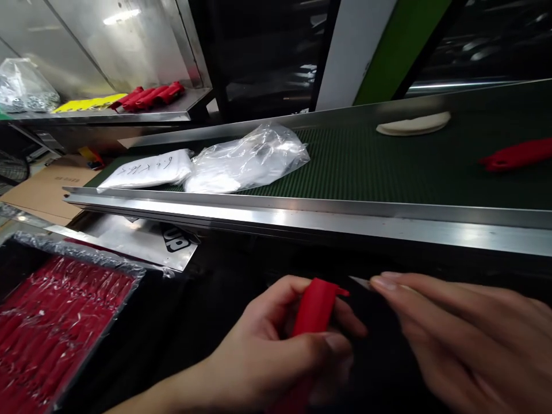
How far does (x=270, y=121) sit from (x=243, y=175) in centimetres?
16.9

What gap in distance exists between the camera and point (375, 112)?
0.44 m

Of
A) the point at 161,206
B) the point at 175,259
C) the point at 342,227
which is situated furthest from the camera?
the point at 175,259

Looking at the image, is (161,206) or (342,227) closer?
(342,227)

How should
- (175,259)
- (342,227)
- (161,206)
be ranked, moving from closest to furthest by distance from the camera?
(342,227), (161,206), (175,259)

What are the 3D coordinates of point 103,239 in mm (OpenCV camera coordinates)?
(-638, 161, 551)

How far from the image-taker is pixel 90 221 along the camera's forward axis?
0.58 meters

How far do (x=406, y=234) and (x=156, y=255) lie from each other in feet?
2.04

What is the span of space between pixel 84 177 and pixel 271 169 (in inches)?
36.56

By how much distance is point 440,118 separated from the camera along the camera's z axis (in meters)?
0.39

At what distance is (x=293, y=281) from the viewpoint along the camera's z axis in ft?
0.52

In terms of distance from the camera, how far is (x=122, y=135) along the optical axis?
2.038 feet

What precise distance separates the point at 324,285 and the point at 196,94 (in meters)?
0.57

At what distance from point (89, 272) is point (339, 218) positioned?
2.275 ft

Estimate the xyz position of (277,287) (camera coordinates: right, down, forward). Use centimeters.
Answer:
(-0.1, 8.9, 15.6)

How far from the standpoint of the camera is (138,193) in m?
0.35

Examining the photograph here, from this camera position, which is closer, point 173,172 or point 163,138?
point 173,172

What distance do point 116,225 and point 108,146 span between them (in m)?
0.49

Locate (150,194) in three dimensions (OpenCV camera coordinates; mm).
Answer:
(-267, -37, 342)

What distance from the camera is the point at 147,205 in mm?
370

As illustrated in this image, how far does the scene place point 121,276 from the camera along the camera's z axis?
0.43 m

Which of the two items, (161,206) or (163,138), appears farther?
(163,138)

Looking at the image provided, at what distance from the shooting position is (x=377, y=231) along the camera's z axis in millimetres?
262
